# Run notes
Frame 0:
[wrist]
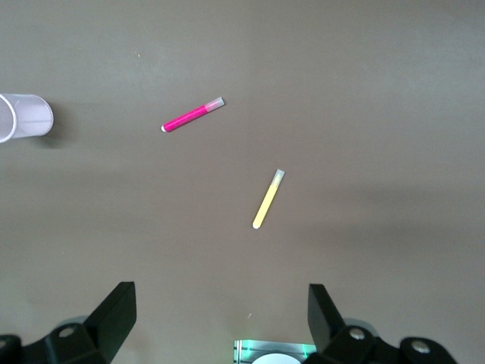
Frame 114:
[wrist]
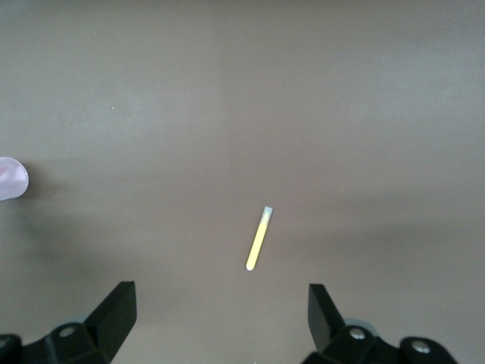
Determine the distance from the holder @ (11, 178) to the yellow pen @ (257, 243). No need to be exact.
My estimate is 472 mm.
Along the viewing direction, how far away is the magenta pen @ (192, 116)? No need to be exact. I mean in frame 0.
Maybe 571 mm.
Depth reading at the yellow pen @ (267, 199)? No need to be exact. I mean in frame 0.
The depth is 602 mm.
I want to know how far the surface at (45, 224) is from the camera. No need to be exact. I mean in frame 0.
The depth is 651 mm.
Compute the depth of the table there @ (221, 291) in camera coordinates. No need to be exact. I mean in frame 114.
That's 596 mm.
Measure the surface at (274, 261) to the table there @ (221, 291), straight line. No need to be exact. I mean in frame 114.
About 125 mm apart.
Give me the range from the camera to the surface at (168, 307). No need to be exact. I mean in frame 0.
Somewhere near 675 mm.
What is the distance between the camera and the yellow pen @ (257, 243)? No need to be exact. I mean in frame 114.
Roughly 581 mm from the viewpoint.
